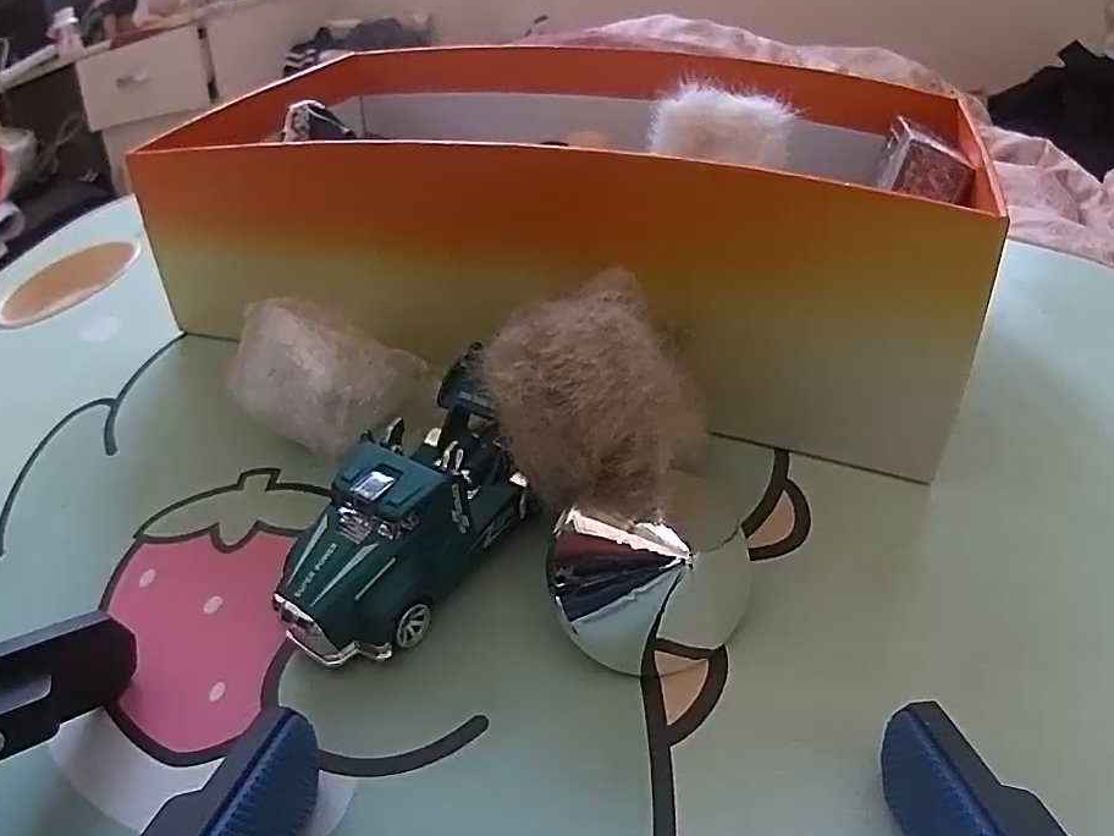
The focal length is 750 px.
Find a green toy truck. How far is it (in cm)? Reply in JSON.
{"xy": [403, 549], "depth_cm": 12.9}
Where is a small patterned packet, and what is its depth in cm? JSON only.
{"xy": [928, 161], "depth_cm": 16.6}
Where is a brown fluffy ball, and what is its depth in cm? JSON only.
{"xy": [591, 400], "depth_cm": 12.4}
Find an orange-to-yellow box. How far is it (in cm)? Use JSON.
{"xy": [575, 260], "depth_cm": 15.8}
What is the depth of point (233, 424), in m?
0.189
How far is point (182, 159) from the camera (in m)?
0.174
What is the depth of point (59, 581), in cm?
14.7
